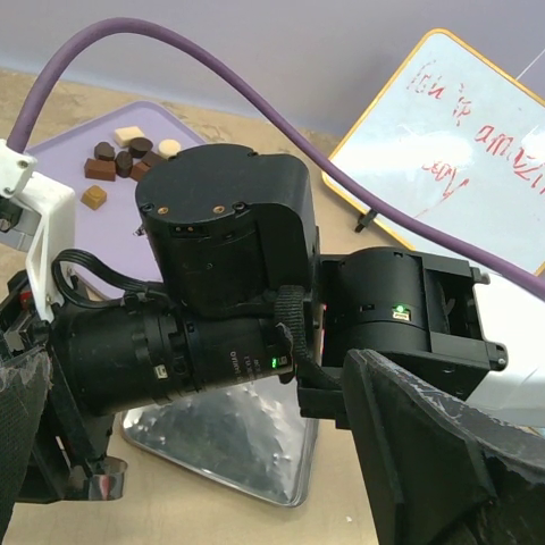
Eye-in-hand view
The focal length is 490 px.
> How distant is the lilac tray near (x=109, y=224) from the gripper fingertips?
about 43.1 cm
